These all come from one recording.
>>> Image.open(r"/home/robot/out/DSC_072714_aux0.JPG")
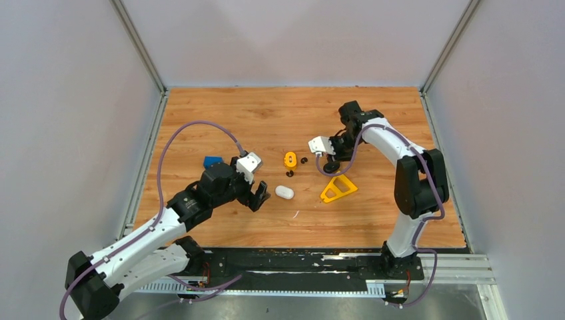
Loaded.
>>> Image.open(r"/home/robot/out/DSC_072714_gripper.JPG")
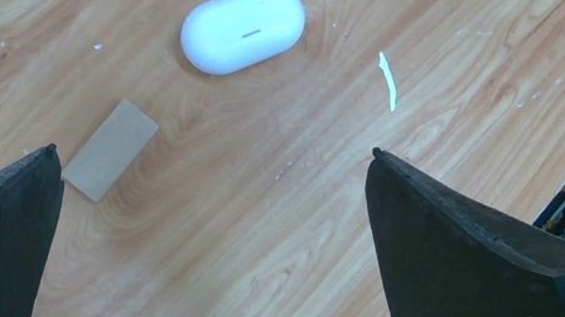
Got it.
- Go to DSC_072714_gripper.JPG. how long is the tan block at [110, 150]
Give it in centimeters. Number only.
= 5
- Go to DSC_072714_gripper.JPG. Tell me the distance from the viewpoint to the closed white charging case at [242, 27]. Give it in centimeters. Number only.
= 28
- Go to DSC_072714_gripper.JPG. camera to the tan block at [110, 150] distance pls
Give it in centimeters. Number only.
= 28
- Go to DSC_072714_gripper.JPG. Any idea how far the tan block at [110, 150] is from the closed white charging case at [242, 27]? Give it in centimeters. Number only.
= 9
